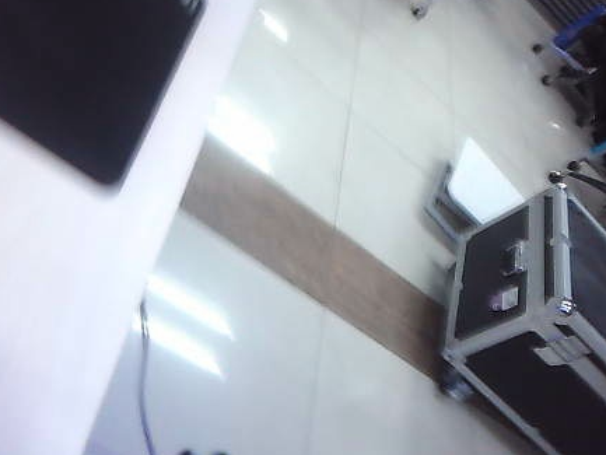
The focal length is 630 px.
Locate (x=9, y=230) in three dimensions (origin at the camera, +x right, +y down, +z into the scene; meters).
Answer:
(-0.197, 0.002, 0.416)

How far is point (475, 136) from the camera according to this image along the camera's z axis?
3026 millimetres

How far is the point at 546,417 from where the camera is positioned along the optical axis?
1.800 meters

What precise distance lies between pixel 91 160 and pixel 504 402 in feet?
5.275

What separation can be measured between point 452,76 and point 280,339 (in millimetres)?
2084

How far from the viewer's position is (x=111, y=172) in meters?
0.493

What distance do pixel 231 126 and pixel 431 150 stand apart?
1090 mm

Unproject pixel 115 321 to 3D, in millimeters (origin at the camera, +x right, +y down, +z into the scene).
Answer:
(-131, 66, 441)

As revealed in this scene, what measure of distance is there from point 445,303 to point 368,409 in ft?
2.023

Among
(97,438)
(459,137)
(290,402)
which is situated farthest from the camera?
(459,137)

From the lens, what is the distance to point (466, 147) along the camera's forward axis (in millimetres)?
2531

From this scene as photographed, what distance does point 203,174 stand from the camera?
1677mm

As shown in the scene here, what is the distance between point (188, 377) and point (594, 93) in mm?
3962

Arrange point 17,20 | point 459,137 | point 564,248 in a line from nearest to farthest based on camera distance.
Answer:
1. point 17,20
2. point 564,248
3. point 459,137

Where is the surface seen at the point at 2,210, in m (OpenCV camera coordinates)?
(-0.203, -0.011, 0.419)

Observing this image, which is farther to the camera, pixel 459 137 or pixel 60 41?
pixel 459 137

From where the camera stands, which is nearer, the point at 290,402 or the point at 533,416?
the point at 290,402

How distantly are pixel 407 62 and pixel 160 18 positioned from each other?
2445mm

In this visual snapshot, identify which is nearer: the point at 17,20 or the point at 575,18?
the point at 17,20

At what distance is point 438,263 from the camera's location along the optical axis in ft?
7.385

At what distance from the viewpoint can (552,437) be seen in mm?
1835

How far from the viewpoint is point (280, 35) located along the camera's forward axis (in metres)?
2.276

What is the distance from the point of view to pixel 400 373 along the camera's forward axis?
5.977 feet
